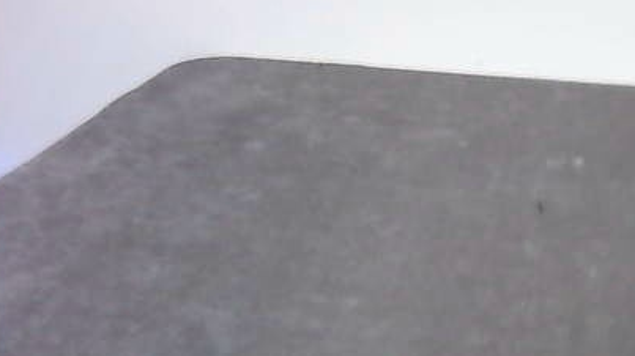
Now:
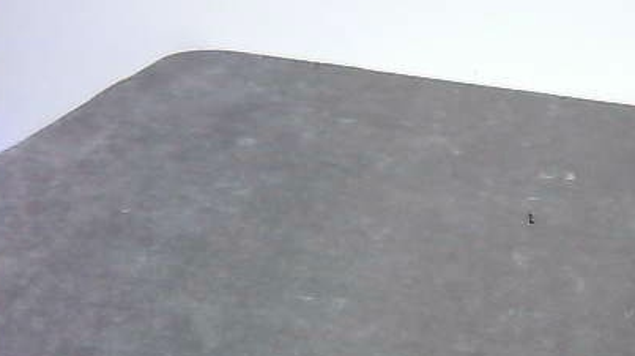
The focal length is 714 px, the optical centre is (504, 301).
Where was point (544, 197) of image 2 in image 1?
[553, 185]
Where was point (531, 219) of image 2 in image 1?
[541, 208]
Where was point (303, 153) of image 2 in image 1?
[310, 154]
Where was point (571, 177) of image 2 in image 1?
[579, 163]
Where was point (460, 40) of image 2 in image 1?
[462, 30]
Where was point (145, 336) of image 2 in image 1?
[160, 345]
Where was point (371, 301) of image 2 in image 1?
[382, 299]
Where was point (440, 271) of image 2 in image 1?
[450, 265]
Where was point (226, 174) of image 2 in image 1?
[234, 179]
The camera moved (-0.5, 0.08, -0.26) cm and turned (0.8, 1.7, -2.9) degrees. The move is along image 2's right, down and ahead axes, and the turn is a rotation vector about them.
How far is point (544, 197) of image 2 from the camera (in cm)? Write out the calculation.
Match in image 1: (553, 185)
Lens distortion: small
Without the rotation = (553, 185) rotated by (-0.8, -1.7, 2.9) degrees = (537, 197)
Shift in x = 537 - 544 = -7 px, too small to triangulate
Depth by eye ≈ 51.9 cm
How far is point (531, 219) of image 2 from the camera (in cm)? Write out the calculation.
Match in image 1: (541, 208)
Lens distortion: small
Without the rotation = (541, 208) rotated by (-0.8, -1.7, 2.9) degrees = (524, 220)
Shift in x = 524 - 531 = -7 px, too small to triangulate
Depth by eye ≈ 48.8 cm
